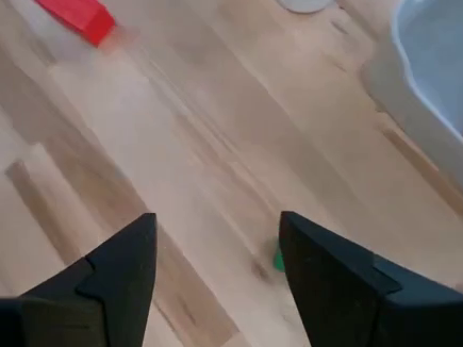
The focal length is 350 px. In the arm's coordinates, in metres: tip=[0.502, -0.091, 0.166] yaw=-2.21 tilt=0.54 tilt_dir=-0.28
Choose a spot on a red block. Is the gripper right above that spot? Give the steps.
Red block: pixel (68, 2)
Going straight down, the gripper lands at: (246, 220)
Error right in the picture ≈ -0.140 m
Error up in the picture ≈ 0.179 m
Picture right, in the arm's axes = (cos(yaw), sin(yaw)) = (cos(-2.21), sin(-2.21)) = (-0.597, -0.803)
Picture up, in the arm's axes = (-sin(yaw), cos(yaw)) = (0.803, -0.597)
Move = error right × picture right + error up × picture up = -0.140 × (-0.597, -0.803) + 0.179 × (0.803, -0.597) = (0.227, 0.006) m
Goal = tip + move = (0.502, -0.091) + (0.227, 0.006) = (0.729, -0.085) m
Distance to move = √(0.227² + 0.006²) = 0.227 m
Lined up (within 0.02 m)? 0.227 ≥ 0.02, so no
